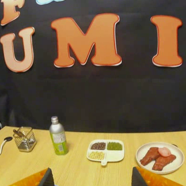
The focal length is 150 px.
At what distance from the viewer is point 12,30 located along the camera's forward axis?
0.870m

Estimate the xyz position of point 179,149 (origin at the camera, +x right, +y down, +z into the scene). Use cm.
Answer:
(36.8, 26.3, 54.0)

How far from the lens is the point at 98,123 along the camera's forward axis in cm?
88.8

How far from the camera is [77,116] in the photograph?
35.85 inches

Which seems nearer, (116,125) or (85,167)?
(85,167)

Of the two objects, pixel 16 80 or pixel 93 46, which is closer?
pixel 93 46

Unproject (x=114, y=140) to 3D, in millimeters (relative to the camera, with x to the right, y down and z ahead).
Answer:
(102, 261, 699)

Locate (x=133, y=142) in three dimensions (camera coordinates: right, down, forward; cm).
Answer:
(19.6, 27.0, 69.8)

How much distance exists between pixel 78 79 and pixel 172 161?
0.658 m

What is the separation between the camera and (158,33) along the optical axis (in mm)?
689

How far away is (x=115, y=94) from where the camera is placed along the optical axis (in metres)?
0.822

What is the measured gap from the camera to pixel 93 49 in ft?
2.559

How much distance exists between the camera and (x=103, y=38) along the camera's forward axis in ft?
2.473

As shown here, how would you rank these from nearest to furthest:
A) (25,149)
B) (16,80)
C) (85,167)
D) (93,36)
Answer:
(85,167) → (25,149) → (93,36) → (16,80)

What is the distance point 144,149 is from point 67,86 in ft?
1.830

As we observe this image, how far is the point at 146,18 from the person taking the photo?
2.237 feet

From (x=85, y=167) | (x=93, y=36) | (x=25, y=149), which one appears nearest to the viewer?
(x=85, y=167)

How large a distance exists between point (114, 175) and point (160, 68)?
0.616 metres

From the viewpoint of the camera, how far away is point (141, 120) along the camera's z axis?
2.702ft

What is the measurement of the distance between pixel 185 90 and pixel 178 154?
15.70 inches

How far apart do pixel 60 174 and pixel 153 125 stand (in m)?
0.583

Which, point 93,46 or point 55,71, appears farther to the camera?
point 55,71

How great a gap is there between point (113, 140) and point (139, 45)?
56.2 centimetres
